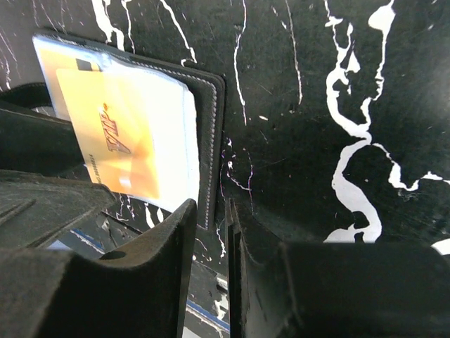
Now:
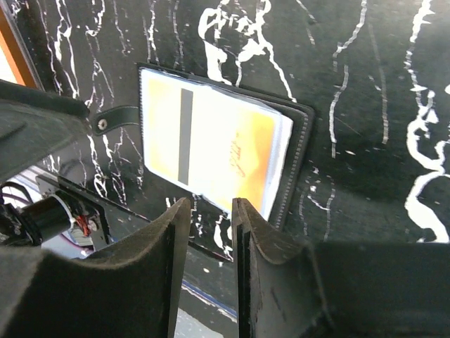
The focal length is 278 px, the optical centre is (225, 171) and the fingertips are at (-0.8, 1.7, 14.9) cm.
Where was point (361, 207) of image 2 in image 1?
[283, 186]
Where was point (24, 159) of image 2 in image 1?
out of view
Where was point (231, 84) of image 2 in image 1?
[123, 36]
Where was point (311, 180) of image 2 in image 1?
[227, 155]
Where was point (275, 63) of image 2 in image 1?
[164, 1]
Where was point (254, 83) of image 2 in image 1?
[146, 31]
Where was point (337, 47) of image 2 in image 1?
out of view
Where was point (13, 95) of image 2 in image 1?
out of view
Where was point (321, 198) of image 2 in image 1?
[240, 177]
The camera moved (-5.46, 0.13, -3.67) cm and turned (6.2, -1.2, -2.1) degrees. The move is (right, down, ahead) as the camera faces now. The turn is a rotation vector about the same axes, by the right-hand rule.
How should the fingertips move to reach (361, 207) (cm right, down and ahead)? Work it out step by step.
Same point in image 1: (283, 186)
Lens distortion: small
Corrected for the turn = (283, 186) rotated by (-6.2, 1.2, 2.1) degrees = (289, 219)
Parallax in x = 289 − 361 = -72 px
Pixels from centre = 289 − 225 = 64 px
Depth = (focal length × move right − pixels from centre × move ahead) ÷ parallax = (278 × (-5.46) − 64 × (-3.67)) ÷ (-72) = (-1517.88 − (-234.88)) ÷ (-72) = -1283 ÷ (-72) = 17.8 cm
Right of the camera = (x − centre x) × depth ÷ focal length = (361 − 225) × 17.8 ÷ 278 = 8.7 cm
Down from the camera = (y − centre y) × depth ÷ focal length = (207 − 171) × 17.8 ÷ 278 = 2.3 cm
From the fingertips = (right, down, depth) − fingertips = (8.7, 2.3, 17.8) − (-0.8, 1.7, 14.9) = (9.5, 0.6, 2.9) cm
Between the fingers? no
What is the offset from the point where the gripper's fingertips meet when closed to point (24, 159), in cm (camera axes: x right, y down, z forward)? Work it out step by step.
Same point in image 1: out of view, so can't triangulate
Estimated depth ≈ 17.5 cm
Right of the camera ≈ -12.8 cm
Down from the camera ≈ -0.8 cm
From the fingertips = (right, down, depth) − fingertips = (-12.8, -0.8, 17.5) − (-0.8, 1.7, 14.9) = (-12.0, -2.5, 2.6) cm
Between the fingers? no
